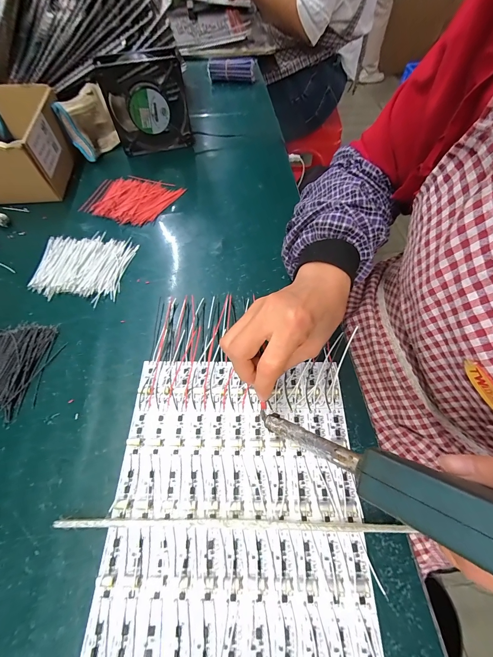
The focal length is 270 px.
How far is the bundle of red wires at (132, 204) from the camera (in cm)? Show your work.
Edges: (79, 210), (185, 190)
True size ≈ 16.7 cm
Size in the image = √((185 - 79)² + (210 - 190)²) = 108 px
Distance from the camera = focal length × true size / size in the image = 270 × 16.7 / 108 = 41.8 cm
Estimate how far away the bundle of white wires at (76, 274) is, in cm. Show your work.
Edges: (28, 288), (138, 246)
True size ≈ 15.3 cm
Size in the image = √((138 - 28)² + (288 - 246)²) = 118 px
Distance from the camera = focal length × true size / size in the image = 270 × 15.3 / 118 = 35.0 cm
